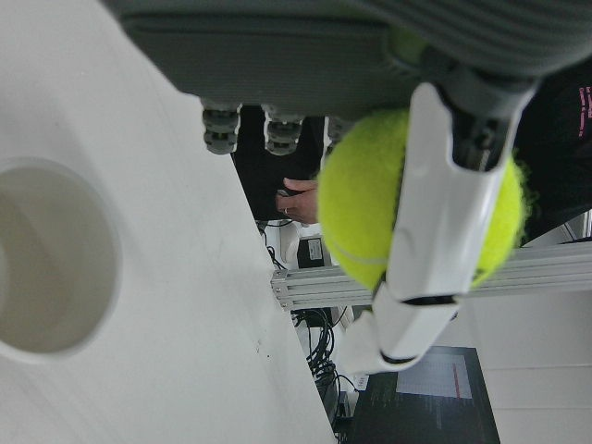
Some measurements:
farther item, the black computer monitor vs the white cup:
the black computer monitor
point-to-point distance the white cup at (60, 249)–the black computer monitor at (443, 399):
1.06 meters
